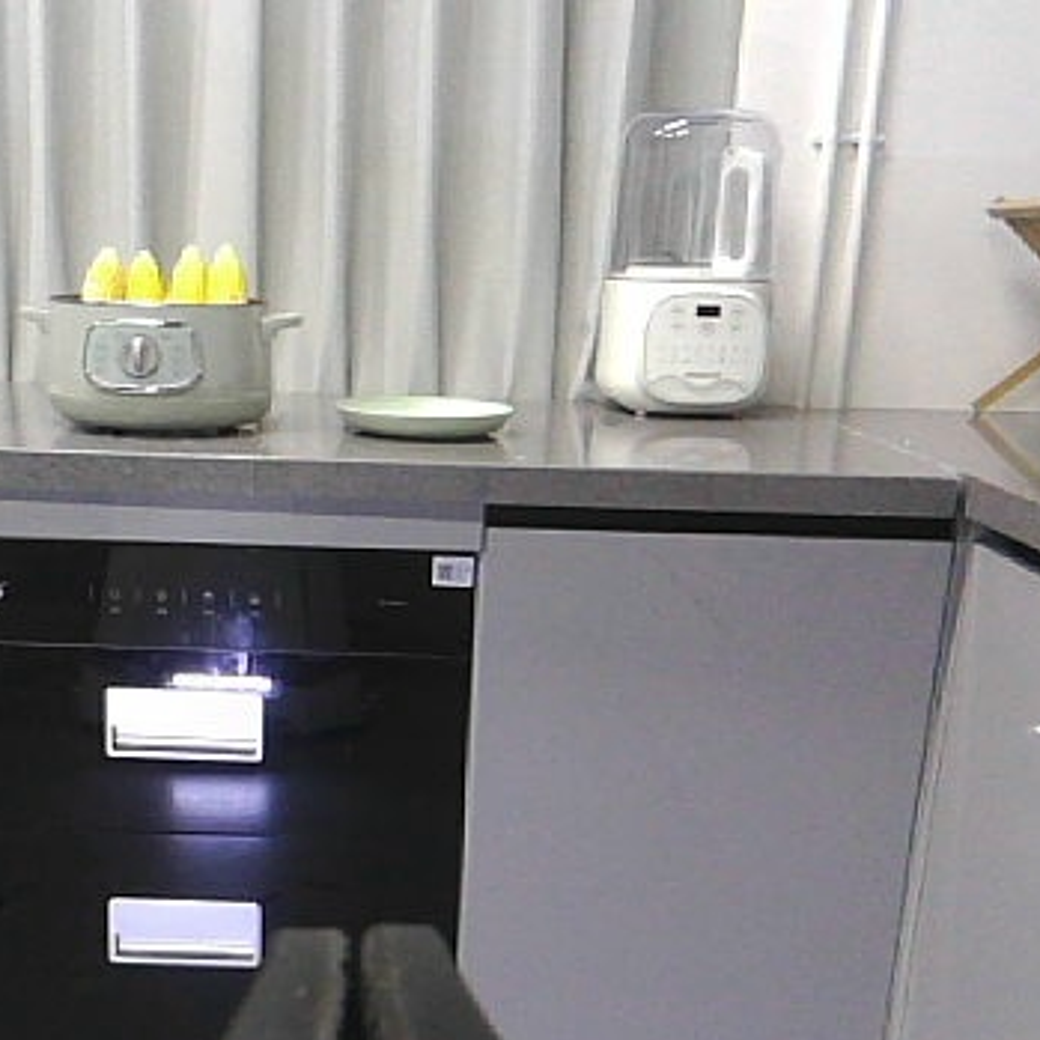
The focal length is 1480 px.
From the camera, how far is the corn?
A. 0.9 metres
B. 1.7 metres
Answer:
B
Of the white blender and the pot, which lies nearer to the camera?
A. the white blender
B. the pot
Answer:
B
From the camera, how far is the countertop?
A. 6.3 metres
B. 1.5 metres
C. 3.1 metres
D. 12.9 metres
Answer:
B
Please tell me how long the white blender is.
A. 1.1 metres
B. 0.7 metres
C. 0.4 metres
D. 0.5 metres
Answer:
C
